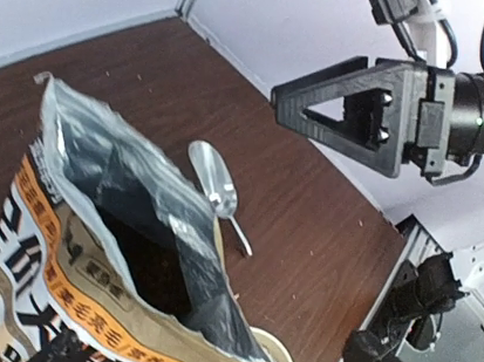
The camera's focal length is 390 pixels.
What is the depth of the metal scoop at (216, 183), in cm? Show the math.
Actual span: about 18.3 cm
Endpoints: (198, 140), (248, 256)
Span in the image = sqrt((248 - 198)^2 + (256 - 140)^2) = 126 px
Distance = focal length * actual span / span in the image = 390 * 18.3 / 126 = 56.6 cm
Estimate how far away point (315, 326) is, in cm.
52.9
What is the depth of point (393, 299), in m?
0.594
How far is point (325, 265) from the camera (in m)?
0.602
